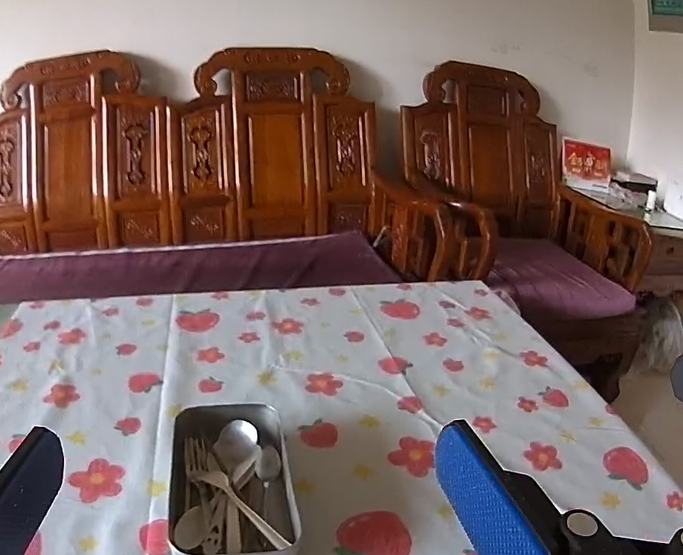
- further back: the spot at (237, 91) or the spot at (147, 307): the spot at (237, 91)
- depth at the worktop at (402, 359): 73.9 centimetres
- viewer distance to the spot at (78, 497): 41.2 centimetres
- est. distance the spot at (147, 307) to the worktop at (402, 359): 48.2 centimetres
